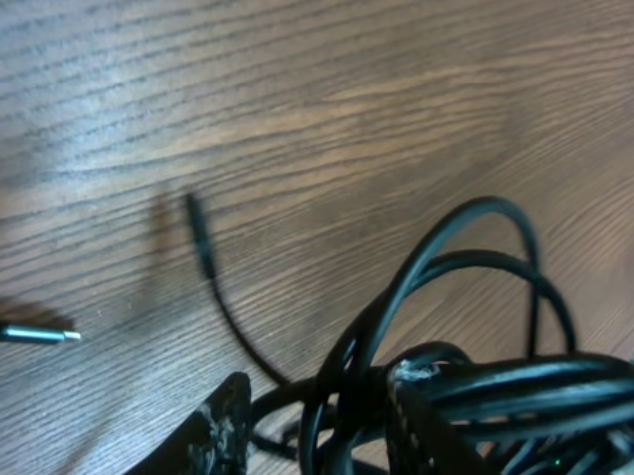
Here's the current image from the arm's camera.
Prompt: By what amount is the surface at (352, 247) deeper than the surface at (173, 224)?
1. 0.07 m
2. 0.11 m
3. 0.19 m
4. 0.04 m
Response: 1. 0.07 m

Prompt: By what amount is the surface at (481, 65) deeper than the surface at (40, 194)?
1. 0.14 m
2. 0.08 m
Response: 1. 0.14 m

Prompt: By what amount is the surface at (579, 54) deeper than the surface at (16, 140)?
1. 0.41 m
2. 0.22 m
Response: 2. 0.22 m

Prompt: If I'm looking through this camera, how far away is the surface at (35, 147)?
1. 0.60 m
2. 1.12 m
3. 0.18 m
4. 0.33 m
Response: 3. 0.18 m

